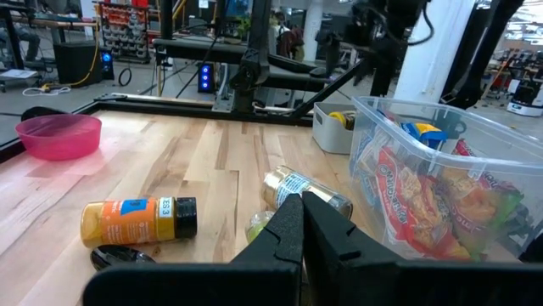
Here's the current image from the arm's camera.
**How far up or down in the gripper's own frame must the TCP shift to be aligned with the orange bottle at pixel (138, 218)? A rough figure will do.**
It's 0.10 m down in the gripper's frame.

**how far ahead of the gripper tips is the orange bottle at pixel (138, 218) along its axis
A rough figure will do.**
That'd be 0.14 m.

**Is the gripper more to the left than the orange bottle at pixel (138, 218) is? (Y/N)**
N

